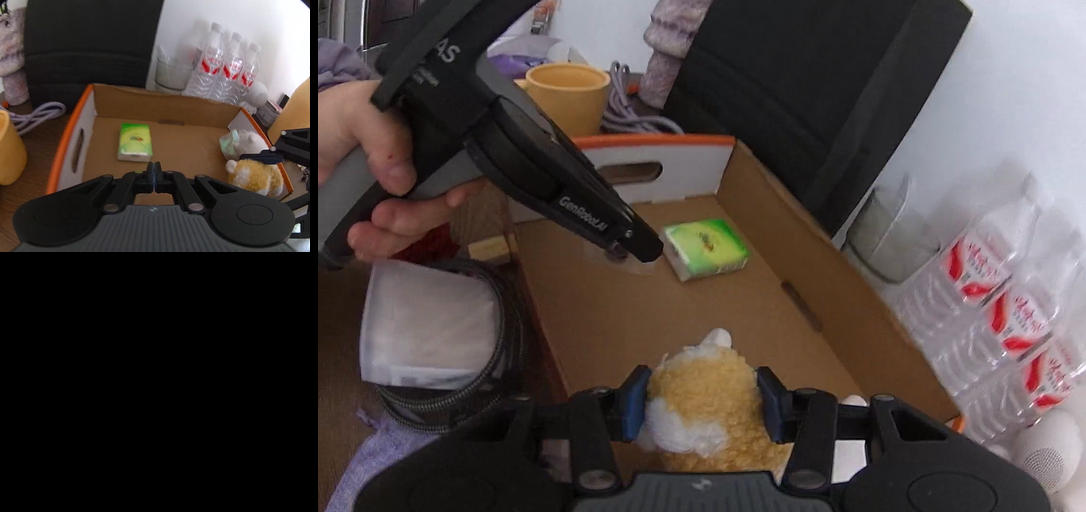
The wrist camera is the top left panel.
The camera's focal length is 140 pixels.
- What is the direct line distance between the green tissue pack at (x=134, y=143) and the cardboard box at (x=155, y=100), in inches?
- 3.6 inches
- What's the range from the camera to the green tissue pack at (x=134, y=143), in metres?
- 0.221 metres
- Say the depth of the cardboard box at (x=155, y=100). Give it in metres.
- 0.264 metres
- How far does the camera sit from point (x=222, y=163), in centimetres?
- 25.7 centimetres
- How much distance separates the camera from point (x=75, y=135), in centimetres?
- 16.0 centimetres
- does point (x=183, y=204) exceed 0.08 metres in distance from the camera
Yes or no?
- no
